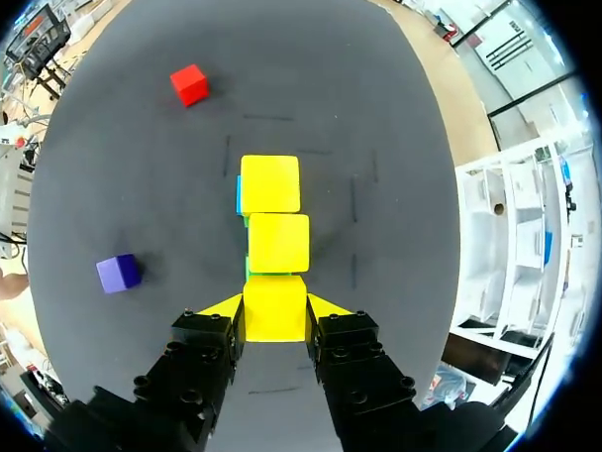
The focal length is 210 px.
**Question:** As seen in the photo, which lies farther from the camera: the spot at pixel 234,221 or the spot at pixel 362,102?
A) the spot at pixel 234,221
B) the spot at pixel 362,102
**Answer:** B

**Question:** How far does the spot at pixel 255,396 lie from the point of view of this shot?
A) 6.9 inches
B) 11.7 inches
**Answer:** A

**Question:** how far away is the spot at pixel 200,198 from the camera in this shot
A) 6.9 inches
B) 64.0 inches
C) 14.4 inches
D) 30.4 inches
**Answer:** A

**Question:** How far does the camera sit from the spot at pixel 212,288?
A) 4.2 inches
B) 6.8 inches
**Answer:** B

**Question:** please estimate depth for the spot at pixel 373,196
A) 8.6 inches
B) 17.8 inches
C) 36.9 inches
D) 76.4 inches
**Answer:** A

